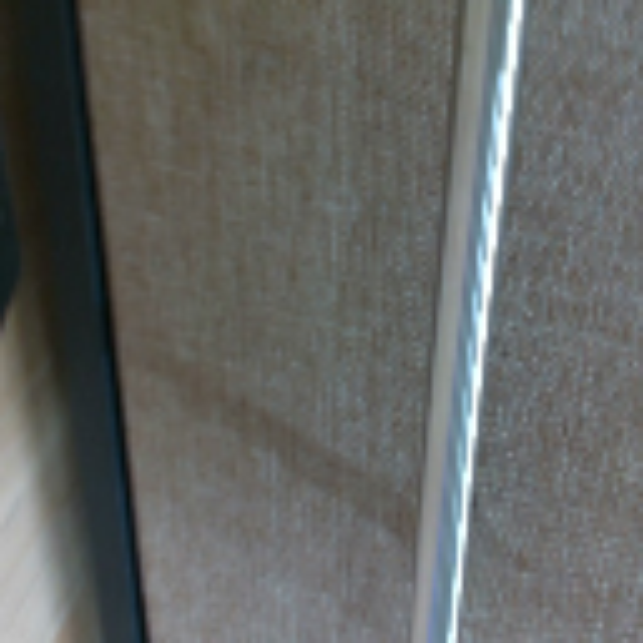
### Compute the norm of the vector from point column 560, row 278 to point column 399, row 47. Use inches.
2.1 in

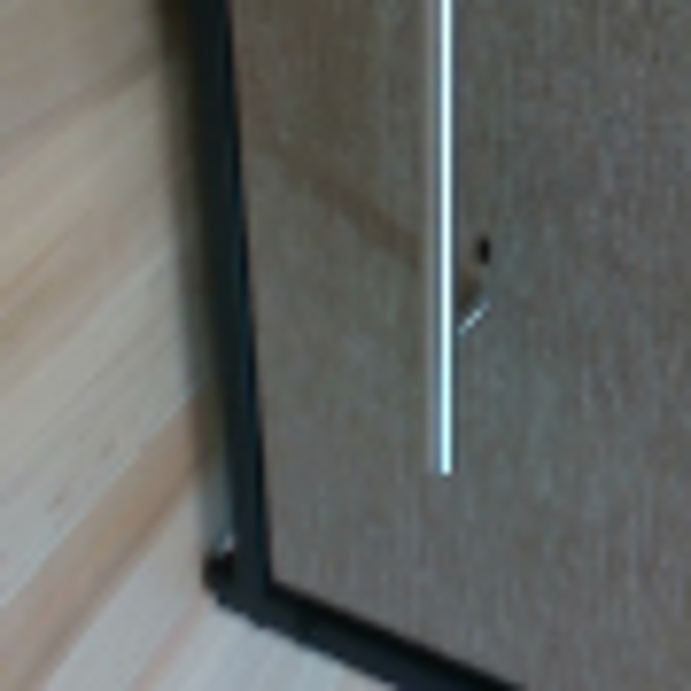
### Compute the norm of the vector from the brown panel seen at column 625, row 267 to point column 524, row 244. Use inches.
1.3 in

